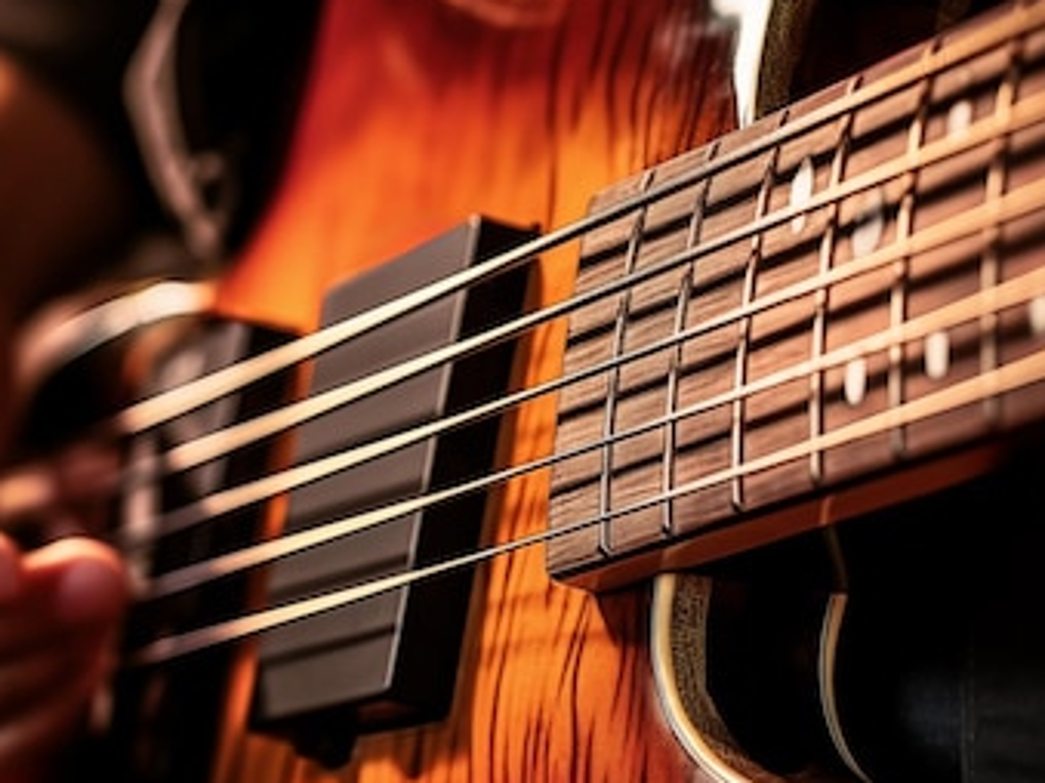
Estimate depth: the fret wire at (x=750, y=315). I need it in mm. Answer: About 412 millimeters.
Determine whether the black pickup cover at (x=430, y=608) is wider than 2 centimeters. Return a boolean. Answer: True
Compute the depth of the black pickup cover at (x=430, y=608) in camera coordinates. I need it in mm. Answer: About 467 millimeters.
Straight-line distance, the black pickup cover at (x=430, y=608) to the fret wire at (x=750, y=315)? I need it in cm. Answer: About 8.7 centimeters.
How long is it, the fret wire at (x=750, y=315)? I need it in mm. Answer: About 62 millimeters.
